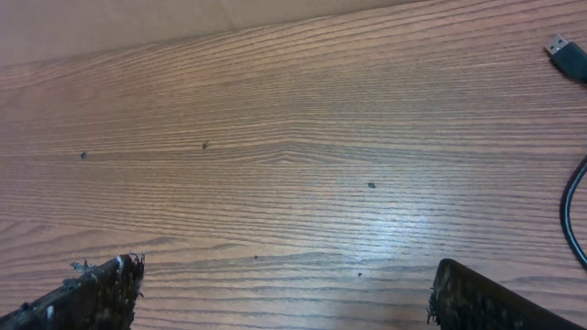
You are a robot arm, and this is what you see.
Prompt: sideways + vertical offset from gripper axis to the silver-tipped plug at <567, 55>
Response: Right by 223 millimeters; up by 52 millimeters.

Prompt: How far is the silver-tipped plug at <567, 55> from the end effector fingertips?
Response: 294 millimeters.

